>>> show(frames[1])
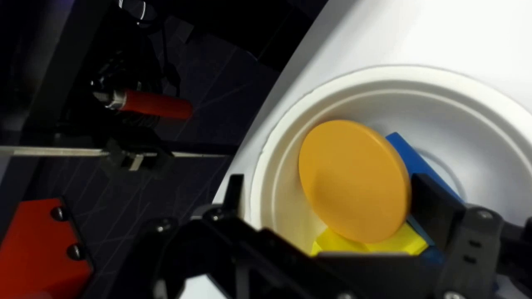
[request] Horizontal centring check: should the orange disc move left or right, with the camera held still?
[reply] left
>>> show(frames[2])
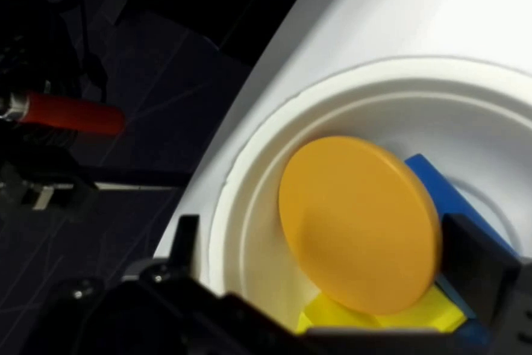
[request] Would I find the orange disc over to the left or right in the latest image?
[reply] right
